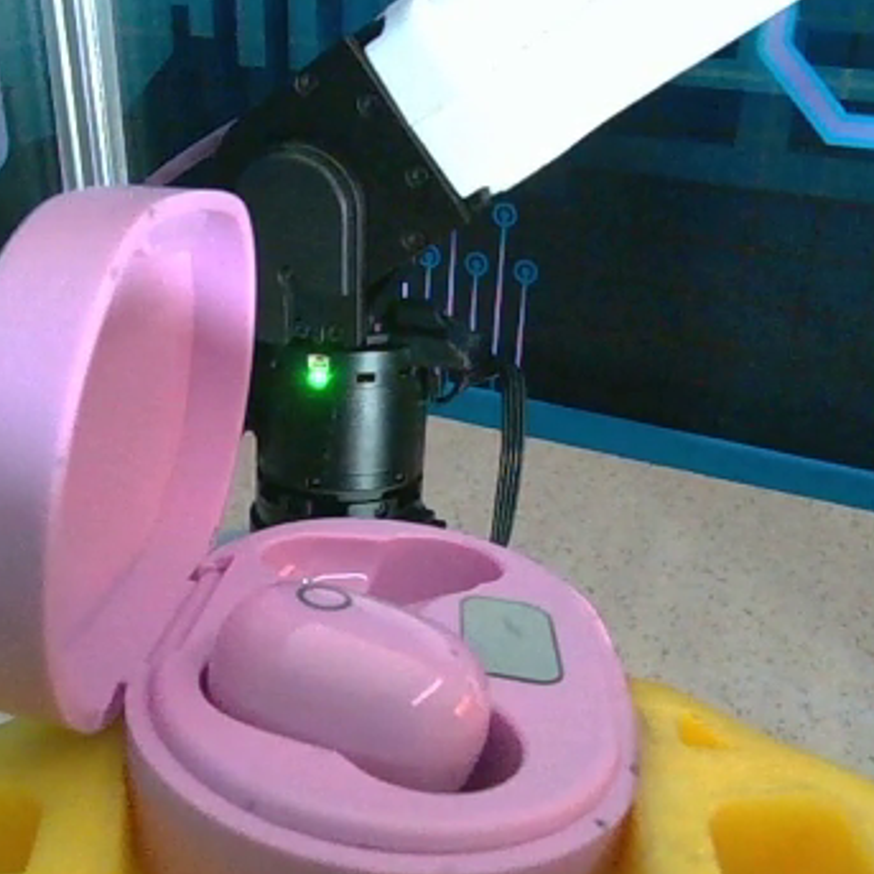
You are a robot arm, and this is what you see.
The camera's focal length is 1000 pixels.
Operator: After spinning the image half a turn, is the lid on the right-hand side? Answer in JSON.
Robot: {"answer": "yes"}
Operator: If the lid were shoved sideways into the earbud located at (335, 668), which side of the lid would take the hit, right or left, as the camera sees it? Answer in JSON.
Robot: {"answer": "right"}
